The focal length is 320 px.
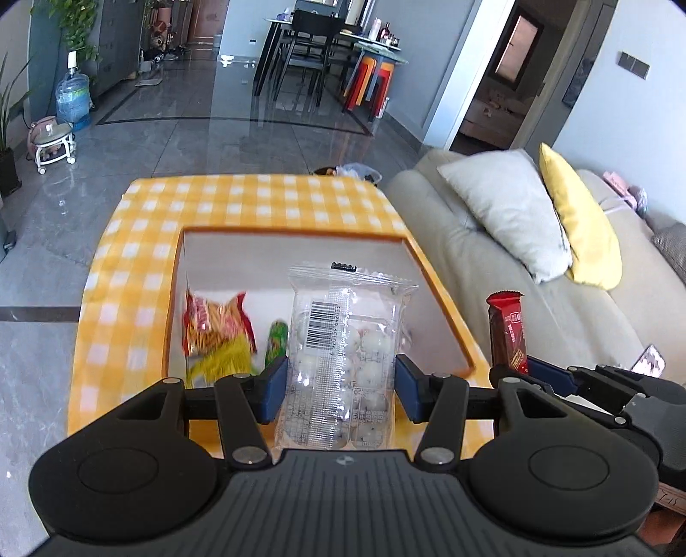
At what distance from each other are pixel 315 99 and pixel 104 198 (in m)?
2.21

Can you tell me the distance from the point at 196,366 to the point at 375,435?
25.4 centimetres

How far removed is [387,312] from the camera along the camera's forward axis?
153mm

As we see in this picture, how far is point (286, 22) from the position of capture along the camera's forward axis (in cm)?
195.3

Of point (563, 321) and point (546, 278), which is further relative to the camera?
point (546, 278)

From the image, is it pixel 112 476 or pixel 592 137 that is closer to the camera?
pixel 112 476

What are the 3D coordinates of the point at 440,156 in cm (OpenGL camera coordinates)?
(29.3, 39.8, -89.0)

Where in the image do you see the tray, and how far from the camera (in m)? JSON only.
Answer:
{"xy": [436, 336], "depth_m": 0.372}

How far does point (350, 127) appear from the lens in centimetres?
234.1

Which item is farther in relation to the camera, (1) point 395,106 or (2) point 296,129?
(1) point 395,106

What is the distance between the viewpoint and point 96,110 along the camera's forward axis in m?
1.63

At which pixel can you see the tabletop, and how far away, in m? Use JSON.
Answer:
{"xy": [129, 266], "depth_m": 0.401}

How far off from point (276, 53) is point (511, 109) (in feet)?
10.90

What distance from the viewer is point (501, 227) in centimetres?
71.4

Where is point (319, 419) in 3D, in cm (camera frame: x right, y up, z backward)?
(-1.1, -5.8, -13.1)

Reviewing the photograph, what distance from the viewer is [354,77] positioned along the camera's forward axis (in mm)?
2370

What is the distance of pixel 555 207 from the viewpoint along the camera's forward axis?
0.76m

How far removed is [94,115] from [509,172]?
104.54 inches

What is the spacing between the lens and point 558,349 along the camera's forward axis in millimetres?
548
